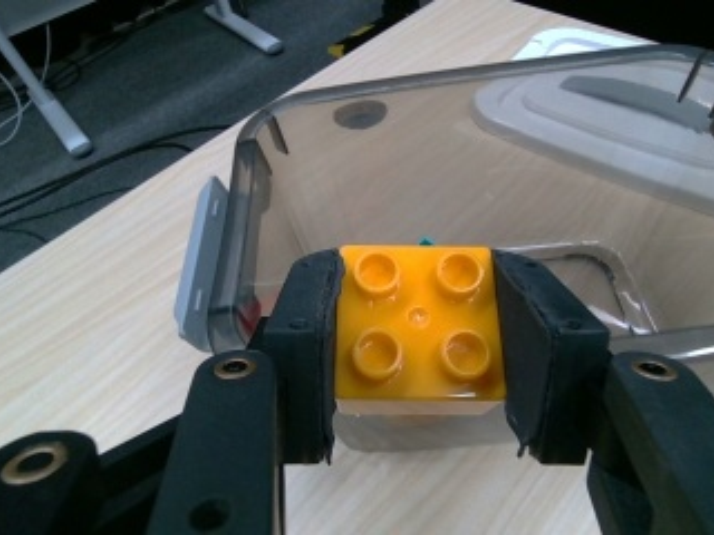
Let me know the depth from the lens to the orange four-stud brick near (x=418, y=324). about 9.8 cm
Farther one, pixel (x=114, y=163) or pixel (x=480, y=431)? pixel (x=114, y=163)
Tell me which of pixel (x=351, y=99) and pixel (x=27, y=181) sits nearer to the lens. pixel (x=351, y=99)
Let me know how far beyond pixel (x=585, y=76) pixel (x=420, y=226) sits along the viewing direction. about 7.4 cm
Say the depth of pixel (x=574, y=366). about 7.1 cm
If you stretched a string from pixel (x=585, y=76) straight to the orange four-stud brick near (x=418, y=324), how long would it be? about 20.2 cm
